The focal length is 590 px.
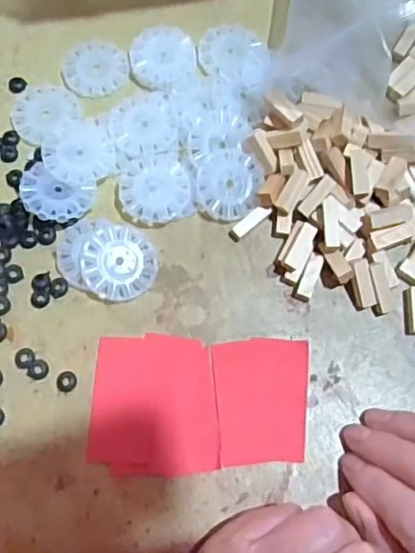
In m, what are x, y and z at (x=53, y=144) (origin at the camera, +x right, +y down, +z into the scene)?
(-0.087, -0.075, 0.327)

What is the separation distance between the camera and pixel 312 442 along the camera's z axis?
0.985 feet

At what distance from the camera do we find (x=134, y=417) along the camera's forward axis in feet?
0.982

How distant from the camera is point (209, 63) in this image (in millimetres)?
353

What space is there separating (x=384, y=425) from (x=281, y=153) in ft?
0.502

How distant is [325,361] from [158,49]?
207mm

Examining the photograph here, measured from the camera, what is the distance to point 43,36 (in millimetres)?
360

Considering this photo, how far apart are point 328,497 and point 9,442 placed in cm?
15.6

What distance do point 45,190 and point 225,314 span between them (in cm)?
11.8

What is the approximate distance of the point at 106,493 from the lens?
290 mm

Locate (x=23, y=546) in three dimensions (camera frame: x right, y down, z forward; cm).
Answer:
(-8.4, 12.3, 28.2)

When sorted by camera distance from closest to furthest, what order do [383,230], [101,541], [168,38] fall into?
1. [101,541]
2. [383,230]
3. [168,38]

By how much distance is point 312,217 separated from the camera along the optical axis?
0.317 metres

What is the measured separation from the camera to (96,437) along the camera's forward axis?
297mm

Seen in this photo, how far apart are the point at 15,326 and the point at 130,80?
16.0 cm

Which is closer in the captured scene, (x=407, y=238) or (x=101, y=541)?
(x=101, y=541)

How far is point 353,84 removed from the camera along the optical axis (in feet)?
1.113

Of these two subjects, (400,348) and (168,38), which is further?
(168,38)

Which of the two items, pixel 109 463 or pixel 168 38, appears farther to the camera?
pixel 168 38

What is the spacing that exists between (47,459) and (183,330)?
0.090m

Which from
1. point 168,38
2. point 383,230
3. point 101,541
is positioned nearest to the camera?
point 101,541

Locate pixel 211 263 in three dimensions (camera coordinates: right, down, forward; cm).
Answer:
(0.2, -0.7, 32.4)

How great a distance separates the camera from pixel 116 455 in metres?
0.295
